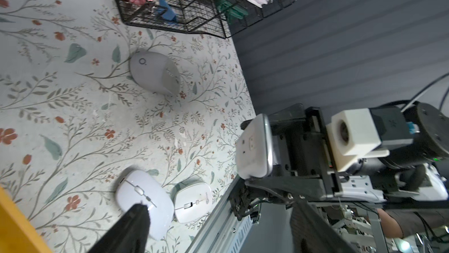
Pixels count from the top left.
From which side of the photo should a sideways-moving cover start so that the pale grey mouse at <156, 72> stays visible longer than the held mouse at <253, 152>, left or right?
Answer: right
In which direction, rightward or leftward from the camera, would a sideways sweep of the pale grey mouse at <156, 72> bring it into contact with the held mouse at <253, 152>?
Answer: rightward
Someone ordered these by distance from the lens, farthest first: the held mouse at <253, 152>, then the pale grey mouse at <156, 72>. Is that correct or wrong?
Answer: wrong
